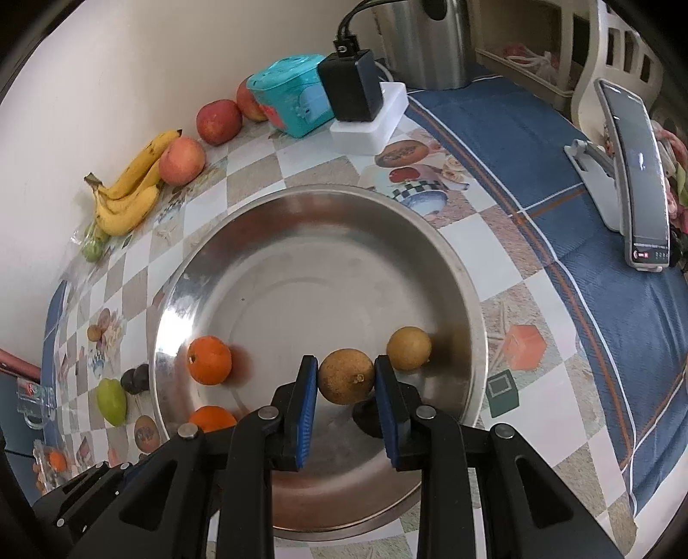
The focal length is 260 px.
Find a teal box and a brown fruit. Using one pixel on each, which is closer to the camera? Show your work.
Teal box: pixel (287, 90), depth ≈ 20.3 cm
Brown fruit: pixel (345, 373), depth ≈ 10.9 cm
Comparison: 10.9 < 20.3
Answer: brown fruit
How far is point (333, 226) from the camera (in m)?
0.19
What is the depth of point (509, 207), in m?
0.17
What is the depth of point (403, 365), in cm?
13.5
